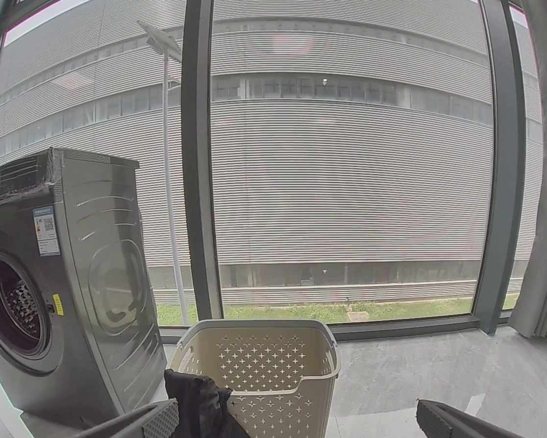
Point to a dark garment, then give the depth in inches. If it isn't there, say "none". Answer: (x=204, y=419), 14 inches
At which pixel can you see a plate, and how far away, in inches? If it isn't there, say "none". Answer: none
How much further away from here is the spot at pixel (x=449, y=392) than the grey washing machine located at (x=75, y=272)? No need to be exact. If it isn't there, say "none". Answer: The spot at pixel (x=449, y=392) is 6 inches farther back.
